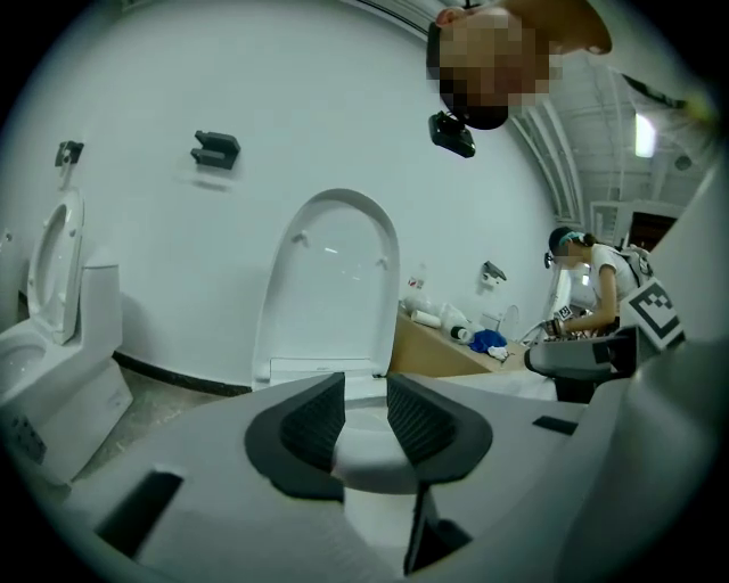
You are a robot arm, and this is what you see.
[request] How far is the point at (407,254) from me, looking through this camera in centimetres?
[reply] Around 83.7 centimeters.
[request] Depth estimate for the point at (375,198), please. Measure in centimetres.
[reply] Around 71.6 centimeters.
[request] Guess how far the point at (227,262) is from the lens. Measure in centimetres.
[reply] Roughly 55.2 centimeters from the viewpoint.
